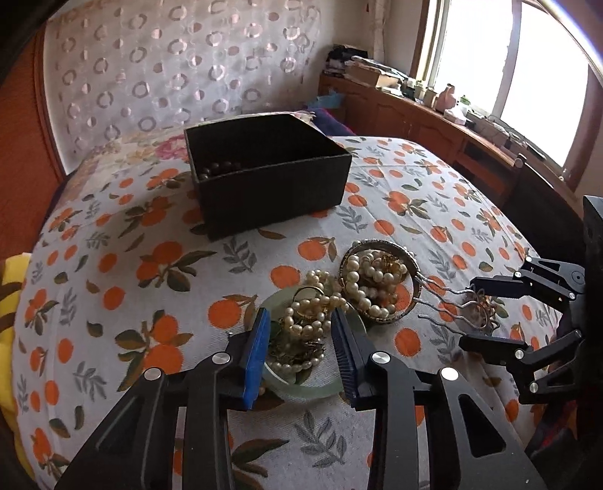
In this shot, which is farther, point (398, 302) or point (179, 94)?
point (179, 94)

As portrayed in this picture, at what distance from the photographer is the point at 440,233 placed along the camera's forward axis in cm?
21.8

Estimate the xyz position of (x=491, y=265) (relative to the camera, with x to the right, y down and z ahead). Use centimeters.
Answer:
(21.4, 1.0, 19.7)

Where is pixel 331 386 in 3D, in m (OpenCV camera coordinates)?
(0.017, 0.073, 0.115)

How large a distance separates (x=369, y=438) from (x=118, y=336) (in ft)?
0.56

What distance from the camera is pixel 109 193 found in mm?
212

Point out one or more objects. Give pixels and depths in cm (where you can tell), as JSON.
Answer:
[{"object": "orange-print bedspread", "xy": [124, 264], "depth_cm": 15.3}, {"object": "green bangle", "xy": [312, 388]}, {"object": "open black box", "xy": [271, 176], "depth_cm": 15.9}]

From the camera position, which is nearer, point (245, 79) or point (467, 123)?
point (467, 123)

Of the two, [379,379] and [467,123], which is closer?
[379,379]

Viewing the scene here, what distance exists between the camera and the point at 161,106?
133.9 centimetres

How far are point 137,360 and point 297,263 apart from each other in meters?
0.13

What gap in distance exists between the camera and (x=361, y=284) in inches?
6.18

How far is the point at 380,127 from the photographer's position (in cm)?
142.8

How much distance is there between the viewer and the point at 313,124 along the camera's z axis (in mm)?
1155

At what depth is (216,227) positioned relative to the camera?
0.552 feet

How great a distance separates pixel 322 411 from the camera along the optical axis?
107 mm

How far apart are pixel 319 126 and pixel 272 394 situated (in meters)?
1.30

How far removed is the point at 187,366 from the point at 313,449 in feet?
0.28
